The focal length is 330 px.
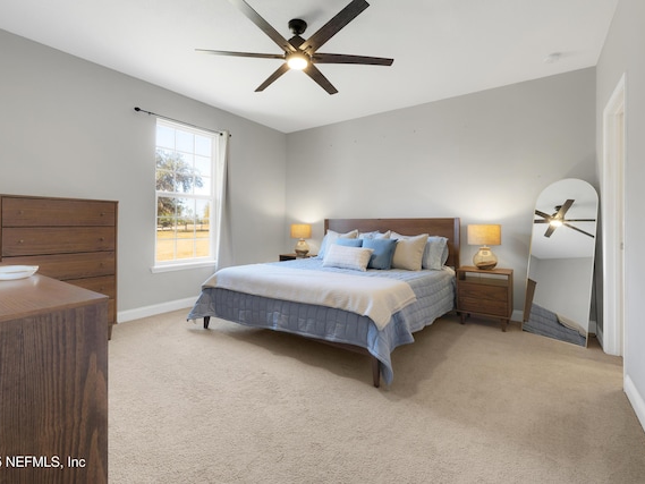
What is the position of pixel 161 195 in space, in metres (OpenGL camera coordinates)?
(-2.01, 0.58, -4.07)

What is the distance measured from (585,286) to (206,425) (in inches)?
138

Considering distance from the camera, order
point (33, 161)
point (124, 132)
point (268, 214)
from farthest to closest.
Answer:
point (268, 214)
point (124, 132)
point (33, 161)

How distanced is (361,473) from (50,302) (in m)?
1.39

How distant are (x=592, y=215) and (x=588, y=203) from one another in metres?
0.13

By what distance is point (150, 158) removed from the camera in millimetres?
3880

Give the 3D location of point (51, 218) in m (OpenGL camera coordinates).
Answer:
(-2.31, 0.20, -2.78)

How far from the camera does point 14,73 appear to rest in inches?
115

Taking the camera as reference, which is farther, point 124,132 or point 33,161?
point 124,132

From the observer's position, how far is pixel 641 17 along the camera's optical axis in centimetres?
187

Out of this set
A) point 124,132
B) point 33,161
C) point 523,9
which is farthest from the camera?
point 124,132

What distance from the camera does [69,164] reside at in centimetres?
326

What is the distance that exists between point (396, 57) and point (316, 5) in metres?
1.05

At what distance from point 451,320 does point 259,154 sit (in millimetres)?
3755

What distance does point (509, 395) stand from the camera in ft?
6.98

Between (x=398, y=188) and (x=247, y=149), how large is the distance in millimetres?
2391

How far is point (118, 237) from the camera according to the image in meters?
3.61

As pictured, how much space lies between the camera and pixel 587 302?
3101 mm

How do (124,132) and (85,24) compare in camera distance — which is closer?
(85,24)

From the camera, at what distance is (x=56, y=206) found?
2.81m

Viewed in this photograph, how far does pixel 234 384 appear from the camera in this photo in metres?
2.25

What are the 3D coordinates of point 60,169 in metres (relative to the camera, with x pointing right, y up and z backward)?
(-2.56, 0.71, -3.20)

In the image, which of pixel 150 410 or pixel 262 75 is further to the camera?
pixel 262 75
